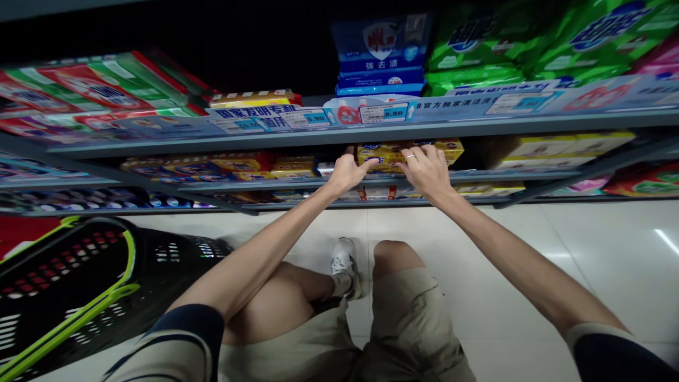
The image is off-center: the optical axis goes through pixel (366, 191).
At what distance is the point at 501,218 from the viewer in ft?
2.679

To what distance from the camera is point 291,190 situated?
0.621 m

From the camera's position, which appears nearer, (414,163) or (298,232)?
(298,232)

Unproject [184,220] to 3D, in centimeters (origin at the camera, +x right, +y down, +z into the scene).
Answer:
(-102.7, 21.7, 93.5)

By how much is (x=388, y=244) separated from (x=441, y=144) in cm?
37.0

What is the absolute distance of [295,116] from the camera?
0.248 m

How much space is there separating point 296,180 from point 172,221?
3.359 ft

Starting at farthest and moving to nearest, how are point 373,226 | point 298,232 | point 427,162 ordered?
point 373,226
point 427,162
point 298,232

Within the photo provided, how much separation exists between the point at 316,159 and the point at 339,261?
49.8cm

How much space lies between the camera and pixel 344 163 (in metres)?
0.335

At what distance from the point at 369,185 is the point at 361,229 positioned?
0.324 m

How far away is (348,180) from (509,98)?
28.4cm

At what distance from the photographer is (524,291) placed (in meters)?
0.232

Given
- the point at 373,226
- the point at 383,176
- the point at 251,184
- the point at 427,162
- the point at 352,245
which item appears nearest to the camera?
the point at 427,162

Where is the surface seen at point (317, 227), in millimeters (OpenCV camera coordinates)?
(-232, 225, 780)

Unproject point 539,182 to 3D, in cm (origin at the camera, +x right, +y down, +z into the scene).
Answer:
(60.0, -4.3, 57.8)

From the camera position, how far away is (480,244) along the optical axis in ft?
0.900

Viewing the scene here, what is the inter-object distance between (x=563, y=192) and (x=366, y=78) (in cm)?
78.4

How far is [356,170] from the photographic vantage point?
33.5 cm

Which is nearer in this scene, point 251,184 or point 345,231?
point 251,184

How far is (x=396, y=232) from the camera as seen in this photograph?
0.749 metres

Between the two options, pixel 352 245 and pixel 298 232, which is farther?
pixel 352 245

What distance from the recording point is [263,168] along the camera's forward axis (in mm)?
439
